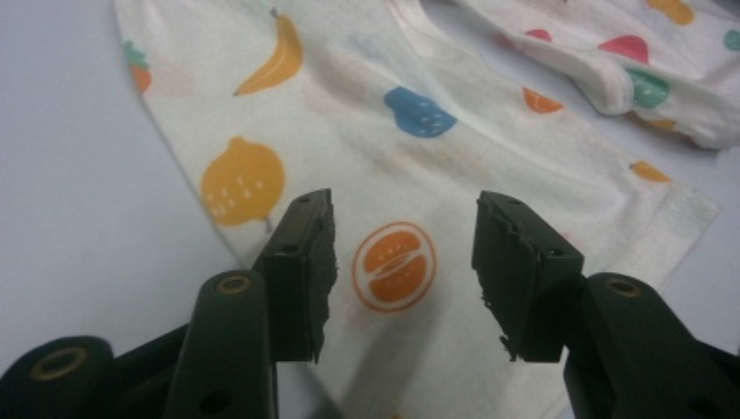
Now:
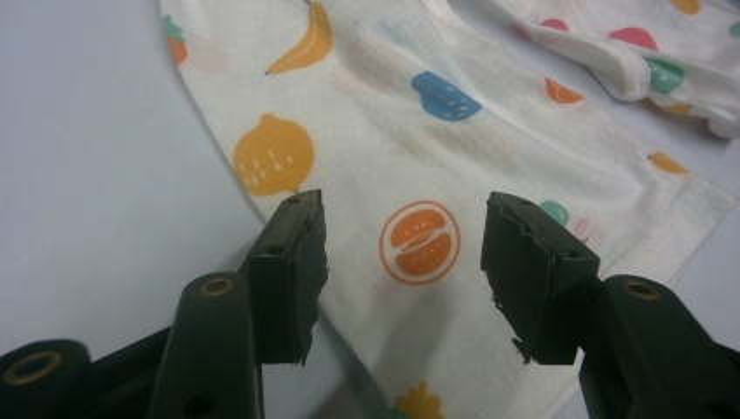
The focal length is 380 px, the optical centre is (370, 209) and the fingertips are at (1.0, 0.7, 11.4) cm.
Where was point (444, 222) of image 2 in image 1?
[419, 244]
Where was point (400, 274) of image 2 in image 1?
[373, 301]
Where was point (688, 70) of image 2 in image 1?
[674, 85]
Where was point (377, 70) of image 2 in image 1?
[349, 87]
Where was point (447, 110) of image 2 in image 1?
[421, 127]
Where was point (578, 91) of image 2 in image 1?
[558, 100]
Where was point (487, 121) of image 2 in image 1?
[463, 136]
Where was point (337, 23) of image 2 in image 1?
[307, 38]
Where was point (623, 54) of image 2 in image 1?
[605, 68]
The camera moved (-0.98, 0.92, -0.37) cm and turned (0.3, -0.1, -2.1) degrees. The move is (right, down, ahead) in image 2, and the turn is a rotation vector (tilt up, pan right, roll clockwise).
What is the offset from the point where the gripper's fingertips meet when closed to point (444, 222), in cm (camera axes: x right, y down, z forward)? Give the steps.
Same point in image 1: (419, 244)
Lens distortion: small
Corrected for the turn = (419, 244) rotated by (-0.3, 0.1, 2.1) degrees = (418, 248)
Shift in x = 418 − 444 = -26 px
Pixels from centre = 418 − 370 = 48 px
Depth = (focal length × move right − pixels from centre × move ahead) ÷ shift = (380 × (-0.98) − 48 × (-0.37)) ÷ (-26) = (-372.4 − (-17.76)) ÷ (-26) = -354.64 ÷ (-26) = 13.6 cm
Right of the camera = (x − centre x) × depth ÷ focal length = (444 − 370) × 13.6 ÷ 380 = 2.6 cm
Down from the camera = (y − centre y) × depth ÷ focal length = (222 − 209) × 13.6 ÷ 380 = 0.5 cm
From the fingertips = (right, down, depth) − fingertips = (2.6, 0.5, 13.6) − (1.0, 0.7, 11.4) = (1.6, -0.2, 2.2) cm
Between the fingers? no
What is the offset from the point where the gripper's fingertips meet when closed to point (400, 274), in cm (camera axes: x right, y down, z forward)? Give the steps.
Same point in image 1: (373, 301)
Lens distortion: small
Corrected for the turn = (373, 301) rotated by (-0.3, 0.1, 2.1) degrees = (370, 303)
Shift in x = 370 − 400 = -30 px
Pixels from centre = 370 − 370 = 0 px
Depth = (focal length × move right − pixels from centre × move ahead) ÷ shift = (380 × (-0.98) − 0 × (-0.37)) ÷ (-30) = (-372.4 − 0) ÷ (-30) = -372.4 ÷ (-30) = 12.4 cm
Right of the camera = (x − centre x) × depth ÷ focal length = (400 − 370) × 12.4 ÷ 380 = 1.0 cm
Down from the camera = (y − centre y) × depth ÷ focal length = (274 − 209) × 12.4 ÷ 380 = 2.1 cm
From the fingertips = (right, down, depth) − fingertips = (1.0, 2.1, 12.4) − (1.0, 0.7, 11.4) = (0.0, 1.4, 1.0) cm
Between the fingers? maybe
